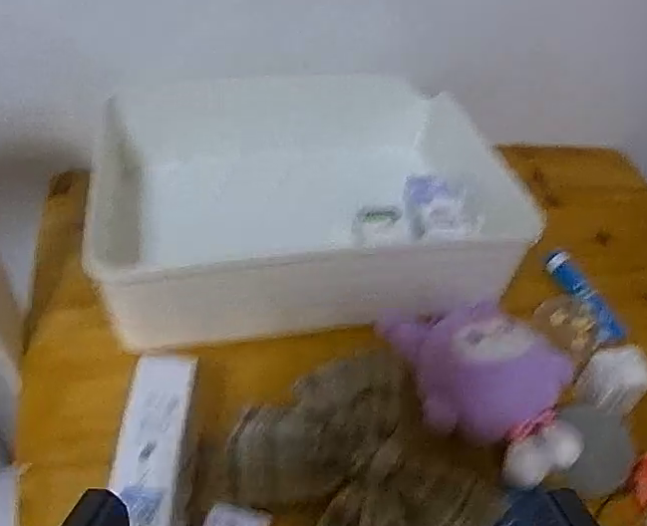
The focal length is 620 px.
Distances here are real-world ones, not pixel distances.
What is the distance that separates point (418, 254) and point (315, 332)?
94 millimetres

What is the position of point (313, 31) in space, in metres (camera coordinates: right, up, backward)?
(-0.009, 0.213, -0.533)

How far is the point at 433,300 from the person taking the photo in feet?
1.374

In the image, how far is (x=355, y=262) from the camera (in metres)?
0.384

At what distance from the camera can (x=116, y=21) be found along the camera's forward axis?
0.497 m

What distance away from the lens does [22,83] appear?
0.514 m

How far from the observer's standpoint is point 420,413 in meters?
0.383

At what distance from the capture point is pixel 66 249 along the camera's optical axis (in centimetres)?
50.6

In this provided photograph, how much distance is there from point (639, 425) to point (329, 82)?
1.329 ft

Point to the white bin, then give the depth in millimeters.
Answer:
[311, 288], 392 millimeters

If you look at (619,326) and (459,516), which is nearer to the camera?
(459,516)

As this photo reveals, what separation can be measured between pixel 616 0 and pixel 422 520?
0.530 metres

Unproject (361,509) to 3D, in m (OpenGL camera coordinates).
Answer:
(0.022, -0.139, -0.325)

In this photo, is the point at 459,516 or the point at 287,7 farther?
the point at 287,7

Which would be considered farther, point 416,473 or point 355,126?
point 355,126

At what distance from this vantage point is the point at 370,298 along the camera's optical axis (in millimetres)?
407

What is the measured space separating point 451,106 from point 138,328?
0.357 metres

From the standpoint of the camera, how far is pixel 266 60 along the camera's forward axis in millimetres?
545
